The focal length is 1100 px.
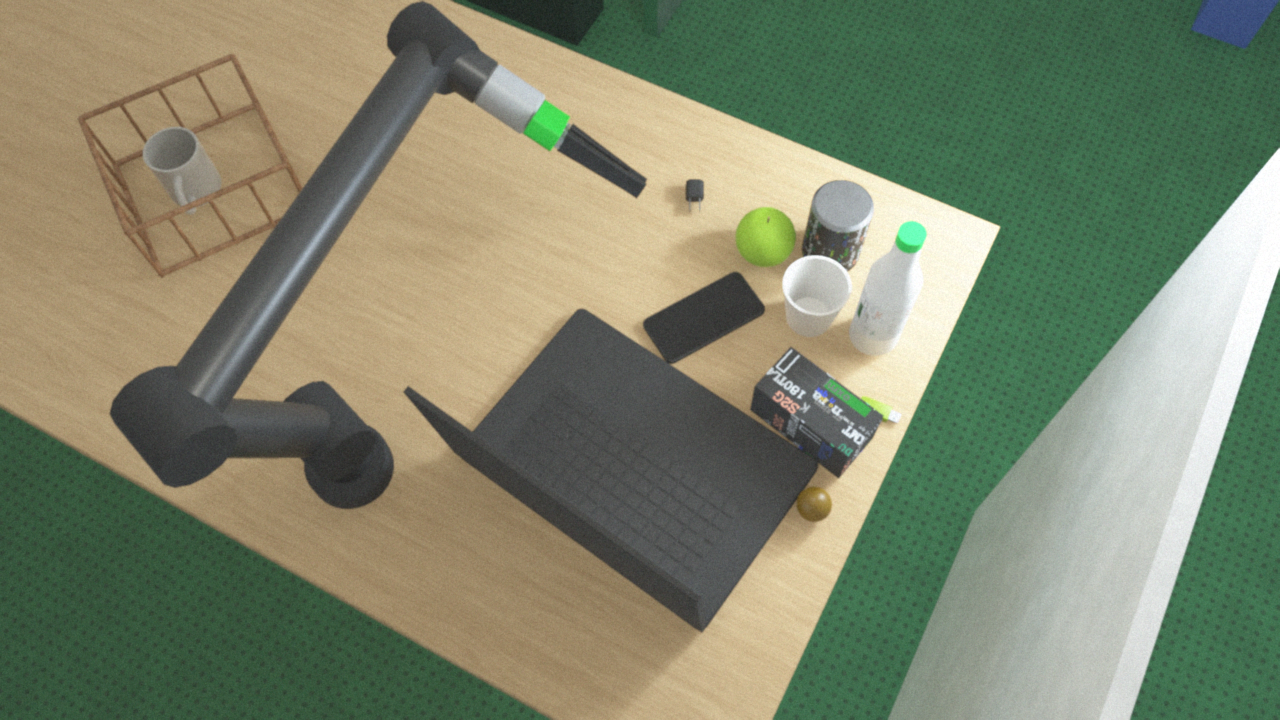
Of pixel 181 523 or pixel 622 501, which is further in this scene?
pixel 181 523

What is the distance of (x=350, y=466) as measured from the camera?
3.872 ft

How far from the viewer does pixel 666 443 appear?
1.278 m

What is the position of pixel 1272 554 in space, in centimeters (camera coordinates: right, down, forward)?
(123.5, 38.0, 214.4)

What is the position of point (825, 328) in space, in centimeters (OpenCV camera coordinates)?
(22.5, -3.8, 133.1)

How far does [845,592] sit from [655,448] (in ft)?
3.259

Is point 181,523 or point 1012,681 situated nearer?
point 1012,681

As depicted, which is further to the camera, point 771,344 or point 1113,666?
point 771,344

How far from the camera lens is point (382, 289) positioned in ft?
4.551

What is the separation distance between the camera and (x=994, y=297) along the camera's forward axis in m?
2.401

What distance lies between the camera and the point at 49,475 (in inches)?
88.82

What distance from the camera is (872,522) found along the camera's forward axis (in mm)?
2185

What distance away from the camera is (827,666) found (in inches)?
81.32

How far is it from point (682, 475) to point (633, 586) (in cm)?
13.8

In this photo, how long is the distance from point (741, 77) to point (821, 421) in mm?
1637

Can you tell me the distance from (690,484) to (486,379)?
0.923ft

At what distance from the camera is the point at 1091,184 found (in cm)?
252.4
